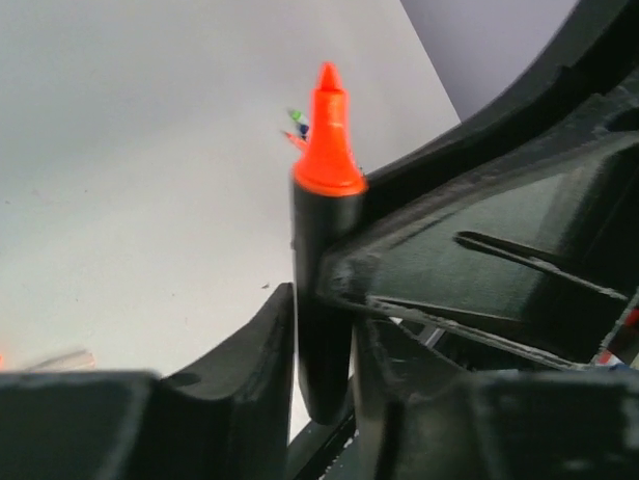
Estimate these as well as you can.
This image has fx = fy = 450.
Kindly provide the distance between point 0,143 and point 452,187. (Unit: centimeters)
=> 30.6
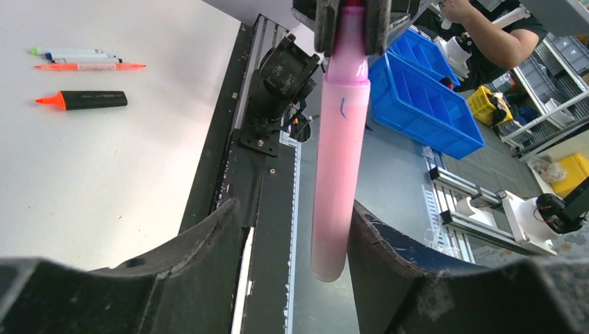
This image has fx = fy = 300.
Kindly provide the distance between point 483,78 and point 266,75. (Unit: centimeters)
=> 142.8
